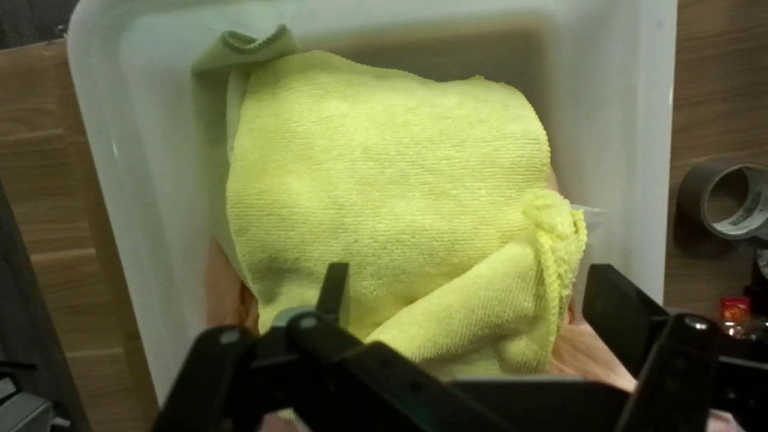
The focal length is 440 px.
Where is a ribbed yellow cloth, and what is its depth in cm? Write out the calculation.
Location: (390, 161)
Opposite edges: (225, 188), (585, 247)
Span in pixels = sqrt((585 - 225)^2 + (247 - 188)^2) = 365 px
Real span: about 17.5 cm
Distance = focal length * real span / span in pixels = 440 * 17.5 / 365 = 21.1 cm
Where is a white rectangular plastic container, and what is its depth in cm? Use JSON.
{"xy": [645, 120], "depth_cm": 19.2}
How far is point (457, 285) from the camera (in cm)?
20.3
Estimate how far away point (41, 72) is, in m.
0.57
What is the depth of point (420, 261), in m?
0.21
